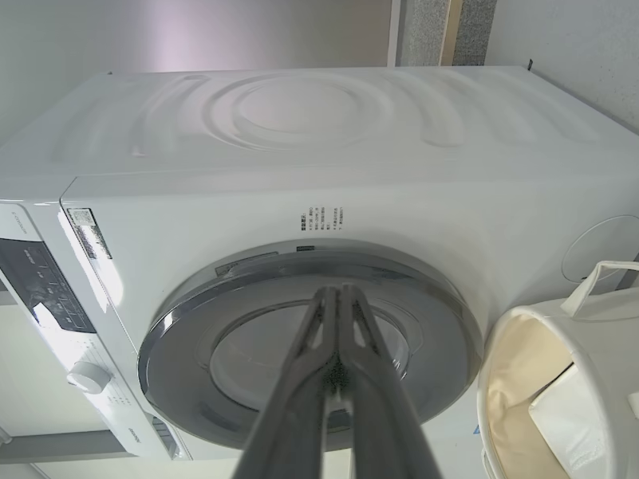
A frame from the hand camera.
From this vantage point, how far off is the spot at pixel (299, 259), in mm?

Estimated at 425 mm.

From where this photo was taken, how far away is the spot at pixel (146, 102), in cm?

About 60.3 cm.

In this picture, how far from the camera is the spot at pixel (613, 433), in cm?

Depth: 33.3 cm.

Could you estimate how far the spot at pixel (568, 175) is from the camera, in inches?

I'd say 16.7 in.

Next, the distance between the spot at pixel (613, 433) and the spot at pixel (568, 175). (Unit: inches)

Looks like 10.4 in.

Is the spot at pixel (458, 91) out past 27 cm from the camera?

Yes.

